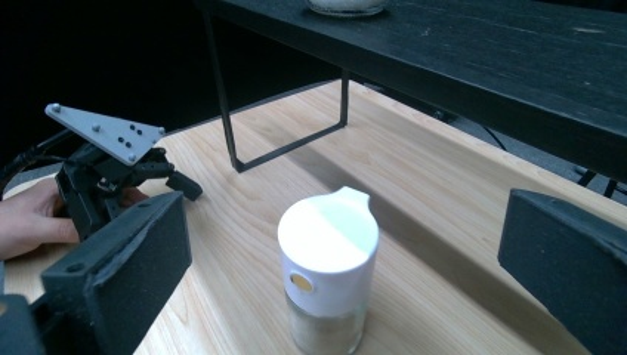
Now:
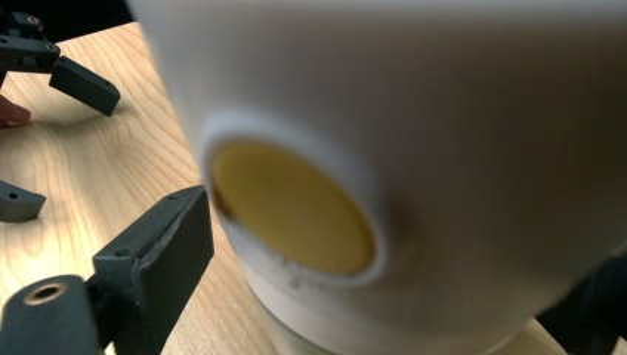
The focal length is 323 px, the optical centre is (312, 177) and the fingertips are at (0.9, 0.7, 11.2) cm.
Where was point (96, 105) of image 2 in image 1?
[188, 196]
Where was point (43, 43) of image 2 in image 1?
[166, 164]
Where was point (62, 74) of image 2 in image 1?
[175, 179]
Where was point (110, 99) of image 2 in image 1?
[196, 193]
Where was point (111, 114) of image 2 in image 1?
[195, 200]
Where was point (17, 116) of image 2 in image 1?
[141, 200]
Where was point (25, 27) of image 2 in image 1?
[159, 155]
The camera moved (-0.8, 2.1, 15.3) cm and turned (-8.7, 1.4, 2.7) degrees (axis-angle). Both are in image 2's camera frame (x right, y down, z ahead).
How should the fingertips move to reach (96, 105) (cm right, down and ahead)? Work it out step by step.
In image 1: (188, 196)
Lens distortion: small
With the camera's turn undone = (188, 196) rotated by (8.7, -1.4, -2.7) degrees = (179, 153)
Shift in x = 179 - 96 = 83 px
Pixels from centre = 179 - 312 = -133 px
Depth = (focal length * move right - pixels from centre * move ahead) / shift = (323 * (-0.8) - (-133) * 15.3) / 83 = (-258.4 - (-2034.9)) / 83 = 1776.5 / 83 = 21.4 cm
Right of the camera ≈ -14.5 cm
Down from the camera ≈ -4.8 cm
From the fingertips = (right, down, depth) - fingertips = (-14.5, -4.8, 21.4) - (0.9, 0.7, 11.2) = (-15.4, -5.5, 10.2) cm
Would closing now pinch that exact spot? no
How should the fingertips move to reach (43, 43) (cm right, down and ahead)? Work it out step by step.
In image 1: (166, 164)
Lens distortion: small
With the camera's turn undone = (166, 164) rotated by (8.7, -1.4, -2.7) degrees = (152, 121)
Shift in x = 152 - 43 = 109 px
Pixels from centre = 152 - 312 = -160 px
Depth = (focal length * move right - pixels from centre * move ahead) / shift = (323 * (-0.8) - (-160) * 15.3) / 109 = (-258.4 - (-2448)) / 109 = 2189.6 / 109 = 20.1 cm
Right of the camera ≈ -16.9 cm
Down from the camera ≈ -8.4 cm
From the fingertips = (right, down, depth) - fingertips = (-16.9, -8.4, 20.1) - (0.9, 0.7, 11.2) = (-17.8, -9.1, 8.9) cm
Would closing now pinch that exact spot? no
